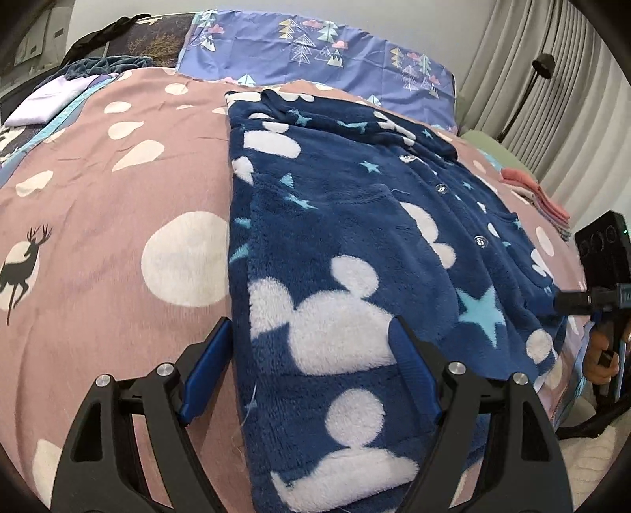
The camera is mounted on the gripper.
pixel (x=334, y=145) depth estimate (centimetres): 26
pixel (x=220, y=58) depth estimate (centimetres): 73
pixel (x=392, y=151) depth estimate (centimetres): 31
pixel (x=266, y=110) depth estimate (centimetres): 28
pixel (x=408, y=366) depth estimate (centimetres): 9
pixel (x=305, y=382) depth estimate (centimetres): 9
